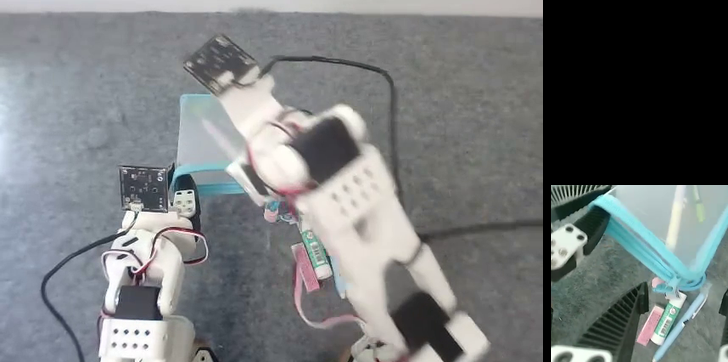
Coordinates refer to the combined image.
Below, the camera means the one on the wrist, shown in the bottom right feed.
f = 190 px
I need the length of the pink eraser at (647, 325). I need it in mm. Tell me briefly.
In real life, the pink eraser at (647, 325) is about 59 mm long.
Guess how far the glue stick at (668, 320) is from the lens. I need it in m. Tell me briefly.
The glue stick at (668, 320) appears at a camera distance of 0.279 m.
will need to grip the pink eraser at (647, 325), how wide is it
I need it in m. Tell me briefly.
The real-world width of the pink eraser at (647, 325) is close to 0.016 m.
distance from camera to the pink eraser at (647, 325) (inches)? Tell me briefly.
Along the camera's viewing axis, the pink eraser at (647, 325) is 10.9 in out.
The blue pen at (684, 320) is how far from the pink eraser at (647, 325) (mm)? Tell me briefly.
distance from the pink eraser at (647, 325) to the blue pen at (684, 320) is roughly 56 mm
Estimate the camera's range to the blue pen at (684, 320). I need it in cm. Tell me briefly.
From where the picture was taken, the blue pen at (684, 320) is about 29.3 cm away.
